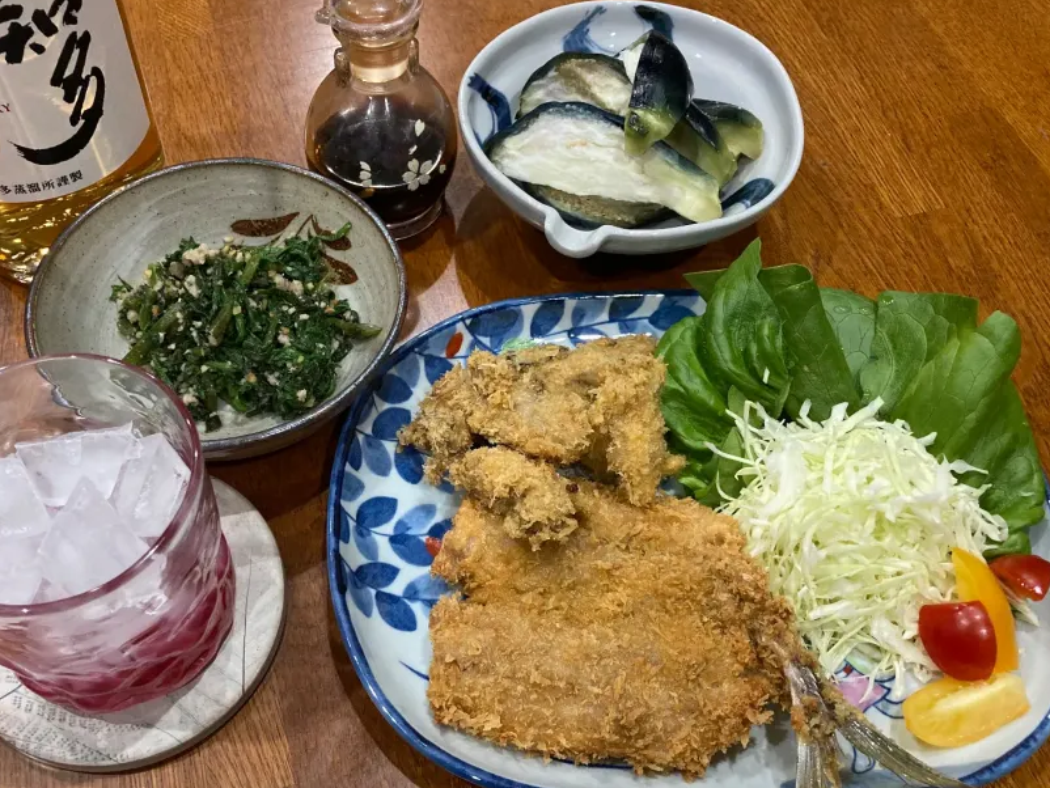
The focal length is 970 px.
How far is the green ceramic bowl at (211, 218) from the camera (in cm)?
39.6
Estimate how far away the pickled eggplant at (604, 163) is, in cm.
41.8
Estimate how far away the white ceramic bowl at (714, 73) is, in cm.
45.3
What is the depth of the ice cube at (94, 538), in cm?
27.7
